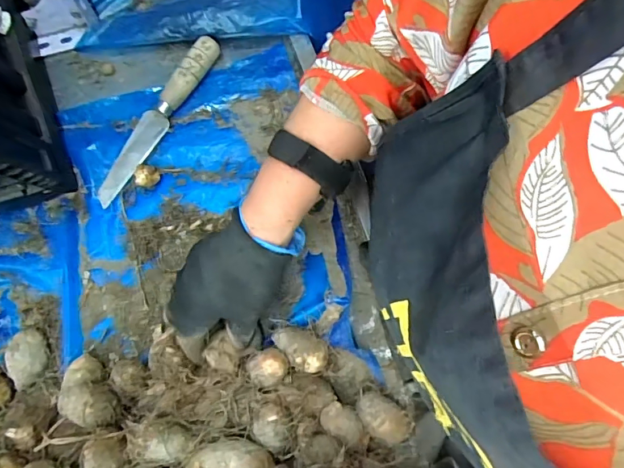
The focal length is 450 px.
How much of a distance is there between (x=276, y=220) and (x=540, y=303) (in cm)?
20.8

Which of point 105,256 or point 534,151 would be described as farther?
point 105,256

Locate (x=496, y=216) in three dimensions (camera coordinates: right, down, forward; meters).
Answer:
(0.075, -0.007, 0.184)

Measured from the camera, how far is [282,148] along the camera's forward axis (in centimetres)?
34.3

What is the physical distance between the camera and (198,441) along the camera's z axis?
0.37 m

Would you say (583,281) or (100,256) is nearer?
(583,281)

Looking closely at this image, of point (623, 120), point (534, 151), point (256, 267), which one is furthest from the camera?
point (256, 267)

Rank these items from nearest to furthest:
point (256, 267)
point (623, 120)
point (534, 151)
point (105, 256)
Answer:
point (623, 120), point (534, 151), point (256, 267), point (105, 256)

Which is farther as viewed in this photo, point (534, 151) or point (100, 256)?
point (100, 256)

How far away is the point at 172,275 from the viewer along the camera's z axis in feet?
1.47

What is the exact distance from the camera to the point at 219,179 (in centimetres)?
47.4

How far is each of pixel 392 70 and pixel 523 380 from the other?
0.22m

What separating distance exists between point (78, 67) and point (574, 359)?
0.56 metres

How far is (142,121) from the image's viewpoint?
48.2 centimetres

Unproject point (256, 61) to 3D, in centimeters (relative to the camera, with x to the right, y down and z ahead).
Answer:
(-6.0, -18.9, 49.4)

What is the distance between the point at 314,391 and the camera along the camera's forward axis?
387 mm

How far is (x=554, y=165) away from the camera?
0.539ft

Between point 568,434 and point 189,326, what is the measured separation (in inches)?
11.14

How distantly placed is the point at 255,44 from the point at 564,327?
443mm

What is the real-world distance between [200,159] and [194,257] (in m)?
0.14

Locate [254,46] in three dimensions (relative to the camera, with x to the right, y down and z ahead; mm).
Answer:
(-65, -209, 504)

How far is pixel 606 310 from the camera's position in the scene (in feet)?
0.51

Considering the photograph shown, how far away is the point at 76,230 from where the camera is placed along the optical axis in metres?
0.46
